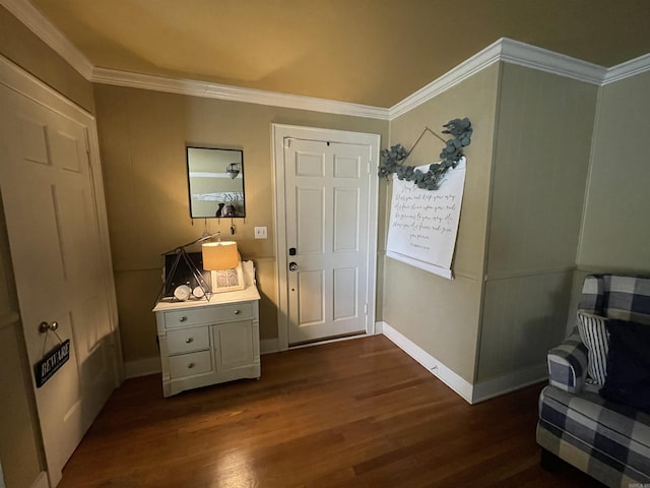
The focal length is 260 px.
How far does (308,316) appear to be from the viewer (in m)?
2.64

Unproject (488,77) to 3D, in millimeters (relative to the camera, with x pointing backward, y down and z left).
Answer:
(-1644, -1040, -1021)

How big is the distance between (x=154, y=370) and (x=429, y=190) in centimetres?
272

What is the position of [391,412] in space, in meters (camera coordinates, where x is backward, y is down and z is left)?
(-1.81, 1.16, -0.46)

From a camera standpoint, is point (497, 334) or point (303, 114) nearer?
point (497, 334)

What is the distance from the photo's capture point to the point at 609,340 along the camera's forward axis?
133cm

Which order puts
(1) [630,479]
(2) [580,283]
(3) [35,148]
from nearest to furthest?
(1) [630,479], (3) [35,148], (2) [580,283]

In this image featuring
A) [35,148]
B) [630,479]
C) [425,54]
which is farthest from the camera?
[425,54]

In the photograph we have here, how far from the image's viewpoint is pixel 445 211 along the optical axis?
197cm

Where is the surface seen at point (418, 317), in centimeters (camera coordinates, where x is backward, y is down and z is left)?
(-236, 66, -84)

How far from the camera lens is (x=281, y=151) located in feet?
7.64

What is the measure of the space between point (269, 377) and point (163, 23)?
2.44 metres

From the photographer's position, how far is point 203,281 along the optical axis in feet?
6.91

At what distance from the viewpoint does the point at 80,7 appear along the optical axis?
1.29 m

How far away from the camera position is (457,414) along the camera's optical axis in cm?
179

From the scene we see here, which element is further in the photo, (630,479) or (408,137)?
(408,137)

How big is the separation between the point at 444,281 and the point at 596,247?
1.09 meters

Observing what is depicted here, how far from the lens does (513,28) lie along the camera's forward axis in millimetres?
1428

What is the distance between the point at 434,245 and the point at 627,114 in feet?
4.84

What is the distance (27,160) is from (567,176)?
10.6 feet

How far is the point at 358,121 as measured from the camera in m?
2.55

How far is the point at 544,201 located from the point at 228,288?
2.45m

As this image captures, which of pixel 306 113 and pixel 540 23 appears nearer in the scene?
pixel 540 23
